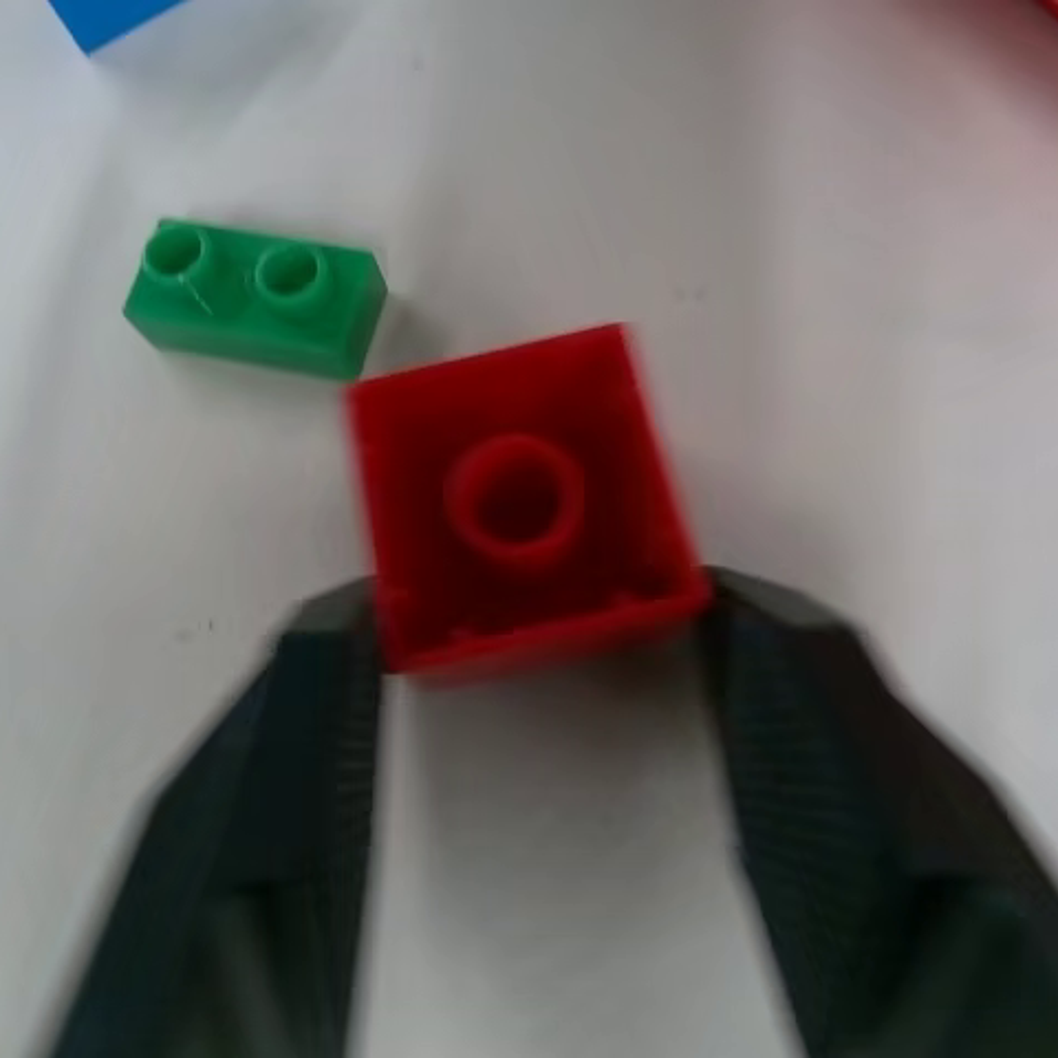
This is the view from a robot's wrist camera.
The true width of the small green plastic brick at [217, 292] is 1.8 centimetres.
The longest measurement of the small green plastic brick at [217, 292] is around 3.6 centimetres.
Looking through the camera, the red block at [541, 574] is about 10.0 centimetres away.
